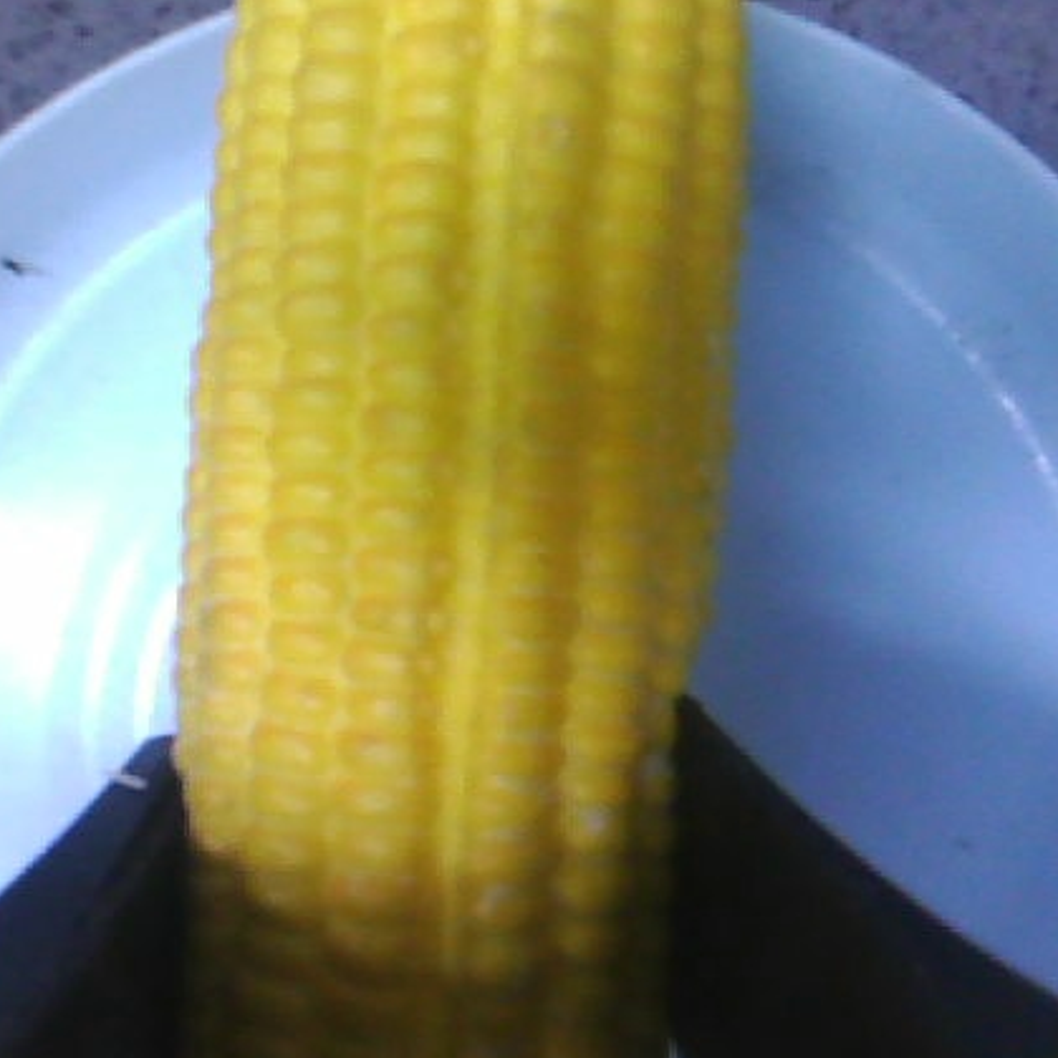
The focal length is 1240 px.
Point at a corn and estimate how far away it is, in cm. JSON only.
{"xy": [463, 385], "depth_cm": 9.5}
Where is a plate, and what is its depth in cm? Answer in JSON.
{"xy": [963, 657], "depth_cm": 15.5}
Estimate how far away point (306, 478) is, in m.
0.10
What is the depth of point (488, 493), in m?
0.10
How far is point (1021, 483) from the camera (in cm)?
15.2
